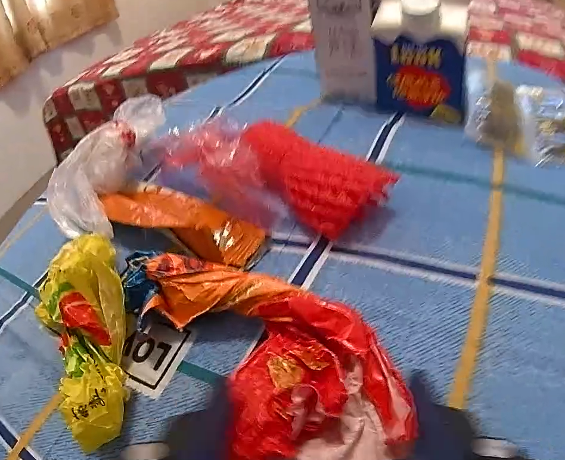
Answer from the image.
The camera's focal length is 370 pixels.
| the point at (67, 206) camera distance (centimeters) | 20.6 |
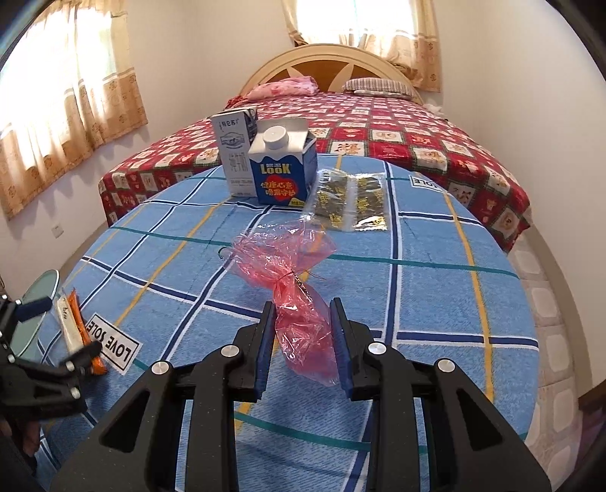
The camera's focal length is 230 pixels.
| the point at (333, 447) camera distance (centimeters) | 9.8 |
